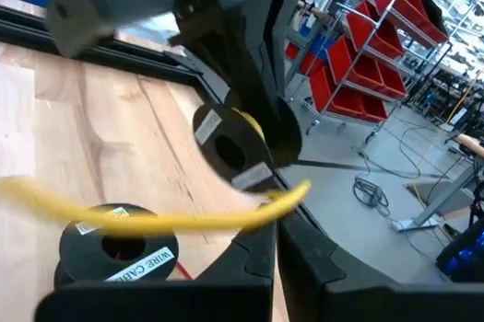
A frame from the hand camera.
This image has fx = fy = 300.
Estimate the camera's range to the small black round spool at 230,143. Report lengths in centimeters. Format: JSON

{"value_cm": 17.8}

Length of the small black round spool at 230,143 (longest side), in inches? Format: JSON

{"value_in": 2.5}

